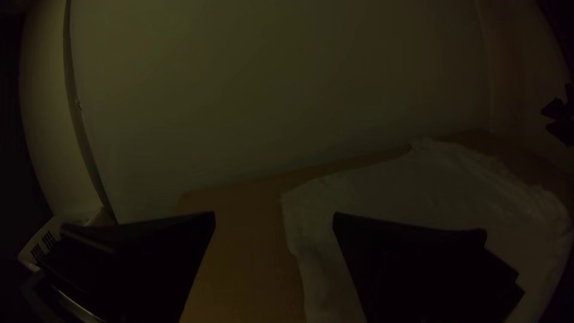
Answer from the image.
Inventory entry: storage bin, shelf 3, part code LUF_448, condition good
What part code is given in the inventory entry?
The part code is LUF_448.
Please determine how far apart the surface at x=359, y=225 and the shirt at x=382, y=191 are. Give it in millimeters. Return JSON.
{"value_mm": 346}
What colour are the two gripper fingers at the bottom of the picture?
The gripper fingers are black.
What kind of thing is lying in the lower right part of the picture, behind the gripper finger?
It is a piece of pale cloth that looks like a shirt.
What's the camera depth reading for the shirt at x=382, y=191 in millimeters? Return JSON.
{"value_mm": 371}
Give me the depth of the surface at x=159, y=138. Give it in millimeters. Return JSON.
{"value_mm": 521}
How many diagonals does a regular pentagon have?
A regular pentagon has five diagonals.
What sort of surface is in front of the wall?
A brown tabletop
